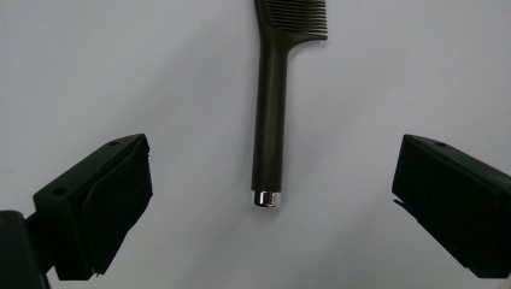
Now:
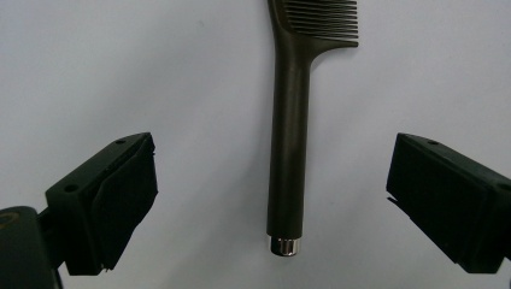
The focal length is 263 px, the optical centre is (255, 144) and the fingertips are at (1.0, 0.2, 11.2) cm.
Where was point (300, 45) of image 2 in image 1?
[279, 37]
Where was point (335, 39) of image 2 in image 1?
[308, 33]
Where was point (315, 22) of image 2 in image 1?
[291, 20]
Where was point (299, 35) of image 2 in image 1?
[278, 30]
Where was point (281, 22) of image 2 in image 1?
[264, 19]
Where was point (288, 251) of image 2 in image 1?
[270, 202]
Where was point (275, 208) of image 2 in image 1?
[258, 166]
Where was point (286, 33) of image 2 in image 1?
[268, 28]
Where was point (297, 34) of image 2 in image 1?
[277, 29]
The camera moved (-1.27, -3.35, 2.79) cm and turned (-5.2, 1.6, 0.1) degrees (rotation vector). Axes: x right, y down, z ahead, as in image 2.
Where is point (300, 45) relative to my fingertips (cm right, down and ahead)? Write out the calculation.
Same point in image 1: (279, 37)
Lens distortion: small
Without the rotation = (279, 37) rotated by (5.2, -1.6, -0.1) degrees = (272, 8)
Shift in y = 8 − 45 = -37 px
Pixels from centre = 8 − 144 = -136 px
Depth = (focal length × move down − pixels from centre × move ahead) ÷ shift = (263 × (-3.35) − (-136) × 2.79) ÷ (-37) = (-881.05 − (-379.44)) ÷ (-37) = -501.61 ÷ (-37) = 13.6 cm
Right of the camera = (x − centre x) × depth ÷ focal length = (300 − 255) × 13.6 ÷ 263 = 2.3 cm
Down from the camera = (y − centre y) × depth ÷ focal length = (45 − 144) × 13.6 ÷ 263 = -5.1 cm
Offset = (right, down, depth) − fingertips = (2.3, -5.1, 13.6) − (1.0, 0.2, 11.2) = (1.3, -5.3, 2.4) cm
Between the fingers? no
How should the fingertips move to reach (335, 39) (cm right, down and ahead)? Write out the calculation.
Same point in image 1: (308, 33)
Lens distortion: small
Without the rotation = (308, 33) rotated by (5.2, -1.6, -0.1) degrees = (302, 4)
Shift in y = 4 − 39 = -35 px
Pixels from centre = 4 − 144 = -140 px
Depth = (focal length × move down − pixels from centre × move ahead) ÷ shift = (263 × (-3.35) − (-140) × 2.79) ÷ (-35) = (-881.05 − (-390.6)) ÷ (-35) = -490.45 ÷ (-35) = 14.0 cm
Right of the camera = (x − centre x) × depth ÷ focal length = (335 − 255) × 14.0 ÷ 263 = 4.3 cm
Down from the camera = (y − centre y) × depth ÷ focal length = (39 − 144) × 14.0 ÷ 263 = -5.6 cm
Offset = (right, down, depth) − fingertips = (4.3, -5.6, 14.0) − (1.0, 0.2, 11.2) = (3.3, -5.8, 2.8) cm
Between the fingers? no
